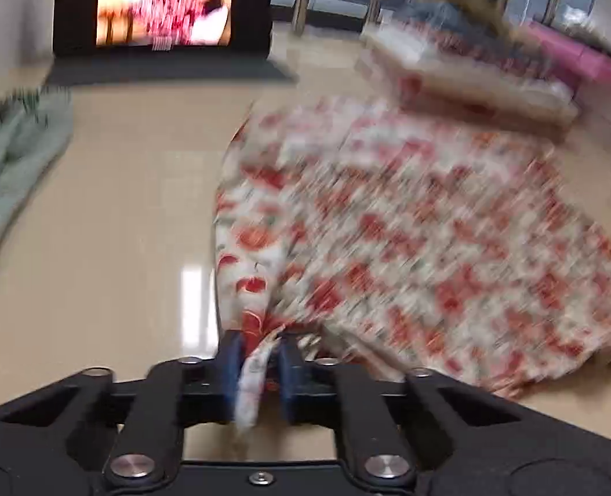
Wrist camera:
red-and-white floral garment pixel = (412, 247)
distance to pixel (458, 181) minus distance to pixel (162, 282) = 11.8 cm.
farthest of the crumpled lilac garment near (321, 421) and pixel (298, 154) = Not in view.
